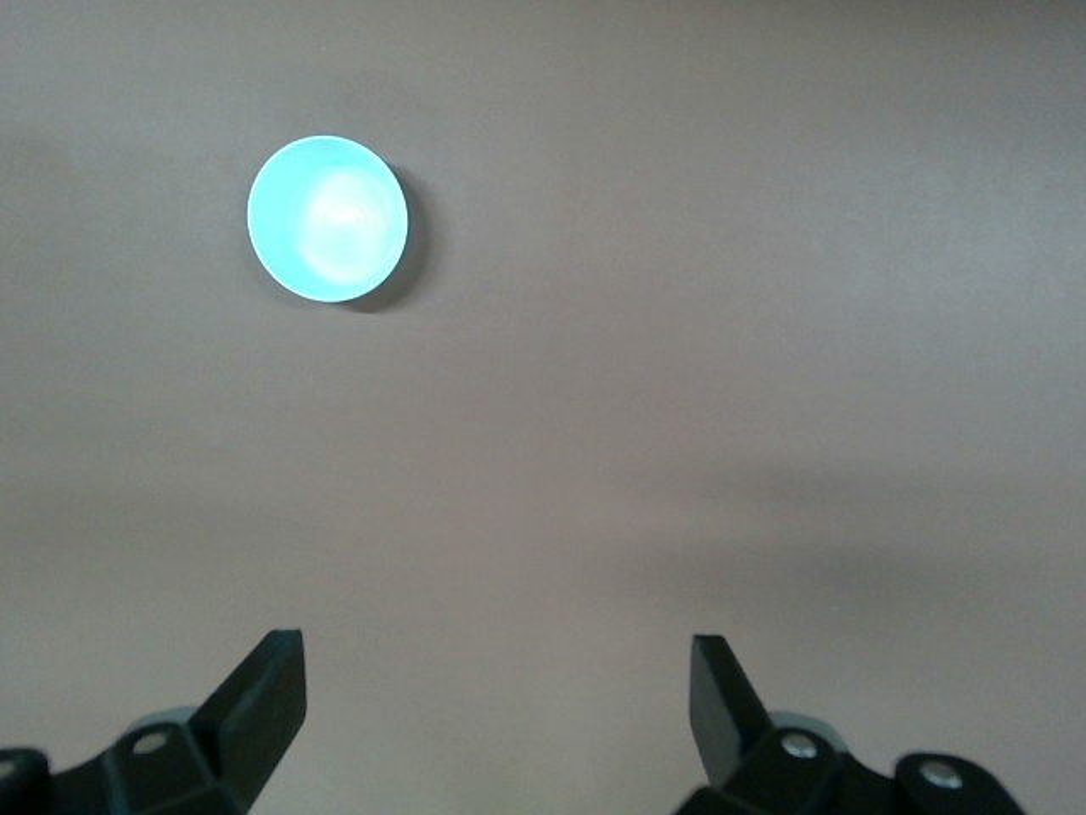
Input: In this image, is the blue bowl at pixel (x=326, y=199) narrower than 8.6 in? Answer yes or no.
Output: yes
